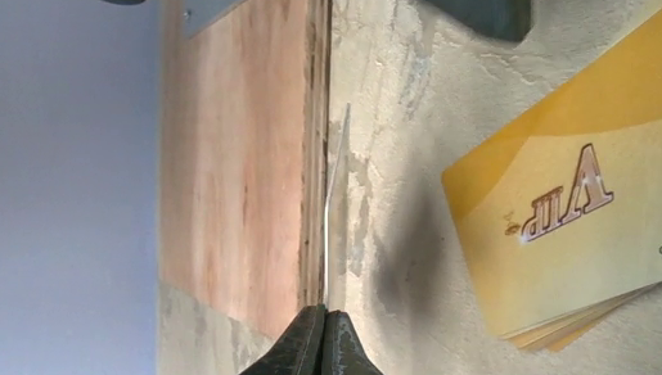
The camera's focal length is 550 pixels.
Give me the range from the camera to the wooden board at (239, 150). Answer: Around 11.9 in
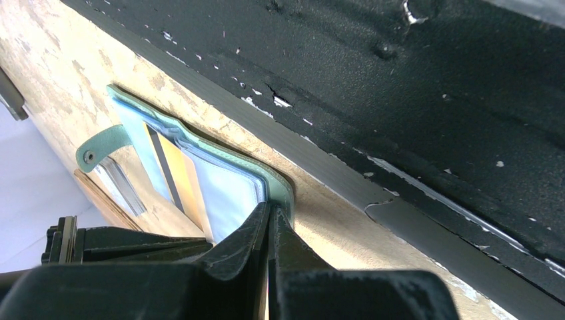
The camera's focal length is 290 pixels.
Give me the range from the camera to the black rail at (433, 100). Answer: Around 2.7 in
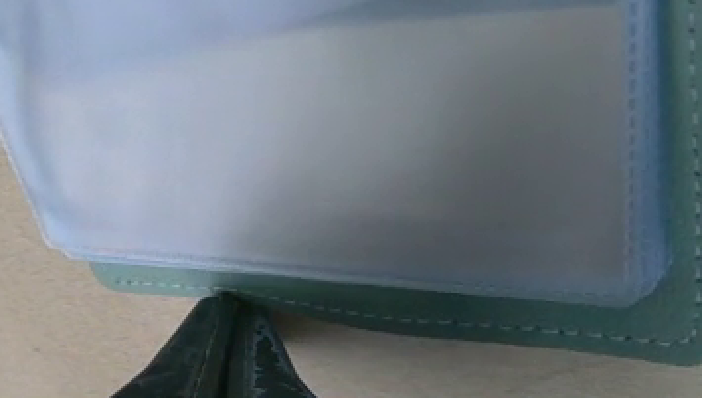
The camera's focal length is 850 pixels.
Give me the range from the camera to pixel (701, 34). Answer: Around 3.6 in
